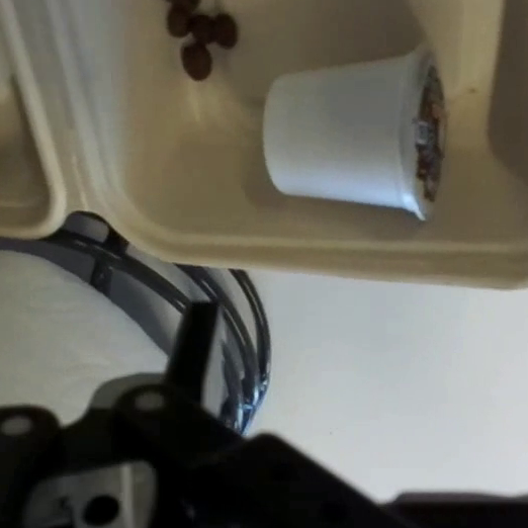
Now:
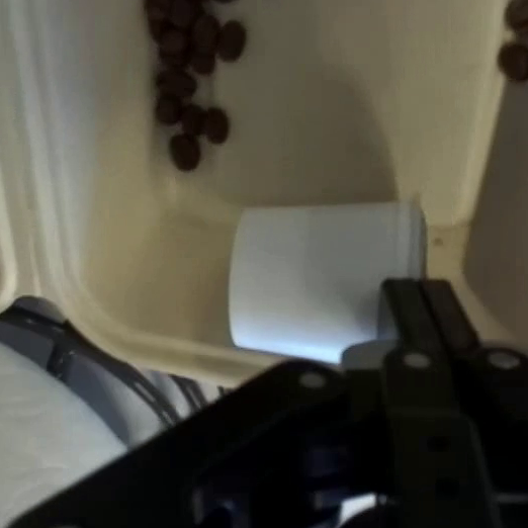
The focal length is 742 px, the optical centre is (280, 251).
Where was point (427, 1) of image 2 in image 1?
out of view
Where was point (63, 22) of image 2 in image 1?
out of view
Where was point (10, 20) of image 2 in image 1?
out of view
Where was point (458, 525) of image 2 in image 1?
on the gripper
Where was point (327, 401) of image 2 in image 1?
on the gripper
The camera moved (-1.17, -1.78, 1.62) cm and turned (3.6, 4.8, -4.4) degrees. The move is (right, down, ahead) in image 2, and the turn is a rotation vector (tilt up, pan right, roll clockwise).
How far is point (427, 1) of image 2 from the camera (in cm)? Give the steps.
Match in image 1: out of view, so can't triangulate
Estimated depth ≈ 19.8 cm
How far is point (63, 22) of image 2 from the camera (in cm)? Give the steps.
Match in image 1: out of view, so can't triangulate
Estimated depth ≈ 18.0 cm
